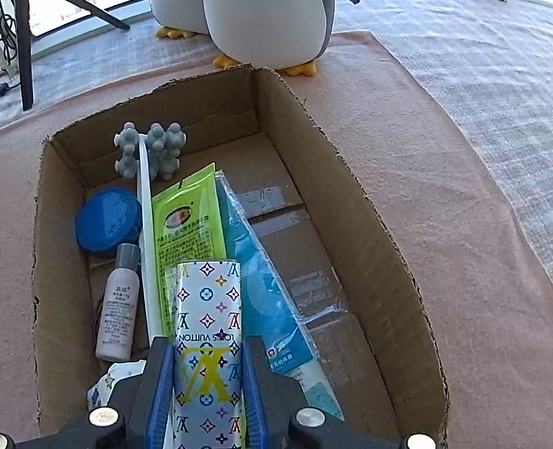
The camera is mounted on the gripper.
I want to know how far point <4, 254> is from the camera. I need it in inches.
9.6
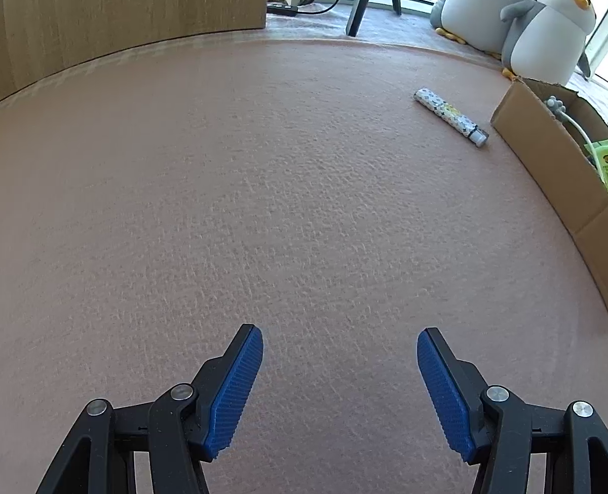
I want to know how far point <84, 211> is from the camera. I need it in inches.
7.1
